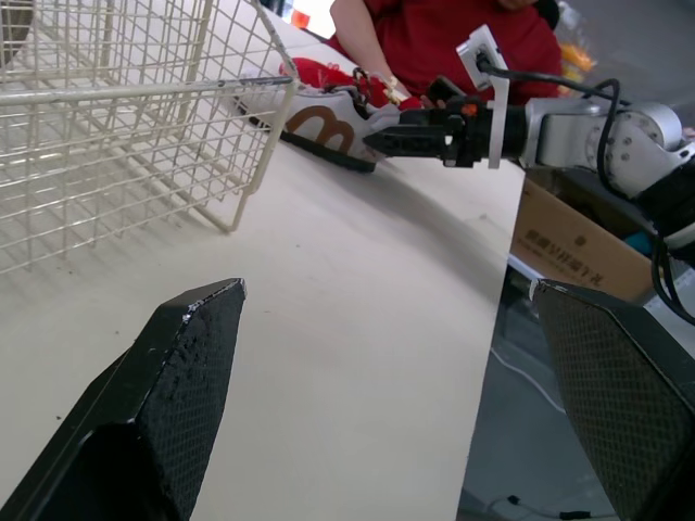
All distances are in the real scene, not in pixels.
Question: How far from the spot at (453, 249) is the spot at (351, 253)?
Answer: 4.5 inches

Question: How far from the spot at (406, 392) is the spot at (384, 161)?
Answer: 10.8 inches

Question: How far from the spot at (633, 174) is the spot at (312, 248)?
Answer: 9.9 inches

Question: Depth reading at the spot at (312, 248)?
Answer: 11.3 inches

